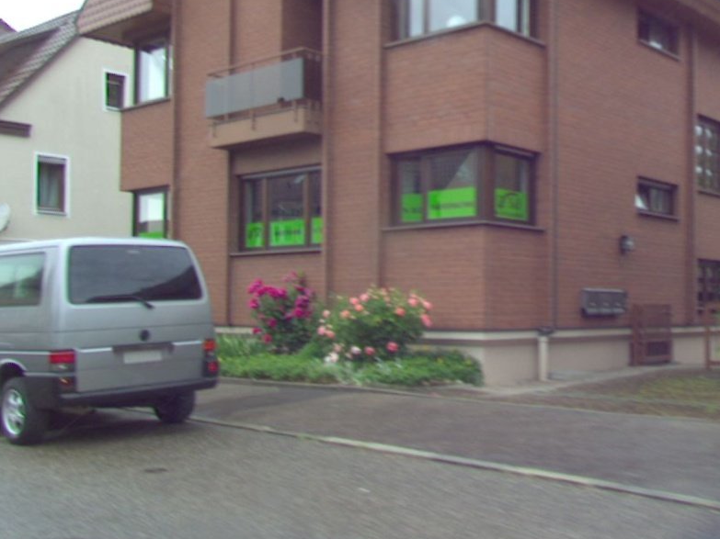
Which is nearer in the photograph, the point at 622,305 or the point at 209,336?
the point at 209,336

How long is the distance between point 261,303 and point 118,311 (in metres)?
6.98

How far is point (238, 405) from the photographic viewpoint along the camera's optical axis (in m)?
11.6

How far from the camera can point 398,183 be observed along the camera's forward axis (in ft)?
46.7

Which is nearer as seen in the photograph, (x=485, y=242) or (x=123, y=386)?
(x=123, y=386)

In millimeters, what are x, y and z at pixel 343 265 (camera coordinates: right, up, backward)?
(-226, 50, -14744)

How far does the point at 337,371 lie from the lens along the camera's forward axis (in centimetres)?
1240

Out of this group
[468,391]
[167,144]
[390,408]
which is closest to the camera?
[390,408]

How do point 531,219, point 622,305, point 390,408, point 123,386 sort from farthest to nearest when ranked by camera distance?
point 622,305 > point 531,219 > point 390,408 > point 123,386

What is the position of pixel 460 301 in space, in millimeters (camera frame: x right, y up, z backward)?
(1431, -442, -12970)

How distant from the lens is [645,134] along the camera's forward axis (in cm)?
1581

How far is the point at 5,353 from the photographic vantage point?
9449 millimetres

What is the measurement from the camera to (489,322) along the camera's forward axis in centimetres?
1266

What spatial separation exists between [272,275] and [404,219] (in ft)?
9.56

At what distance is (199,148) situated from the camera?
17675mm

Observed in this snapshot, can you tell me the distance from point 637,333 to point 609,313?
1019 mm

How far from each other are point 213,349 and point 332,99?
635 centimetres

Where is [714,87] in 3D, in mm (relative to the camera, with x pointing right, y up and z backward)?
(7235, 3633, -17904)

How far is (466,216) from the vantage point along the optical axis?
1317 cm

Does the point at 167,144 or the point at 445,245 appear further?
the point at 167,144

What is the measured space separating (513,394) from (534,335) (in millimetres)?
1487

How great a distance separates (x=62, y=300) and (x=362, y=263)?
20.1 ft

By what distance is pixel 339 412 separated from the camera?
10397 mm
